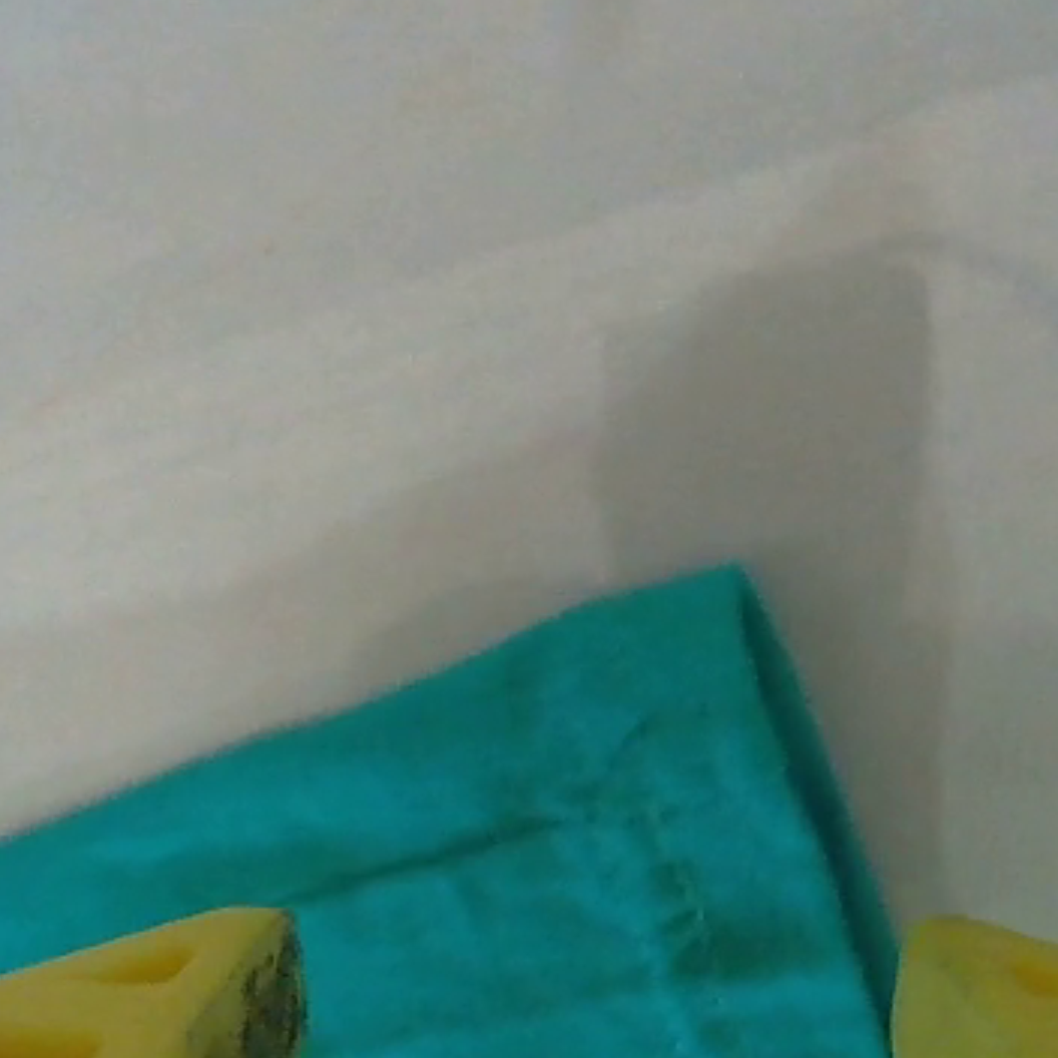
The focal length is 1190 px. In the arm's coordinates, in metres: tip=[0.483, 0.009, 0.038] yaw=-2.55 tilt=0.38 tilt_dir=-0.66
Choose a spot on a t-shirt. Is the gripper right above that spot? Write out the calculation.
T-shirt: at (620, 876)
Spot straight below the gripper: (621, 889)
Gap right in the image ~ 0.000 m
Gap up in the image ~ 0.001 m
Image right, in the arm's axes = (cos(yaw), sin(yaw)) = (cos(-2.55), sin(-2.55)) = (-0.830, -0.558)
Image up, in the arm's axes = (-sin(yaw), cos(yaw)) = (0.558, -0.830)
Move = gap right * image right + gap up * image up = 0.000 * (-0.830, -0.558) + 0.001 * (0.558, -0.830) = (0.001, -0.001) m
New position = tip + move = (0.483, 0.009) + (0.001, -0.001) = (0.484, 0.008) m
Length of the move = sqrt(0.001**2 + (-0.001)**2) = 0.001 m
Lined up (within 0.02 m)? 0.001 < 0.02, so yes
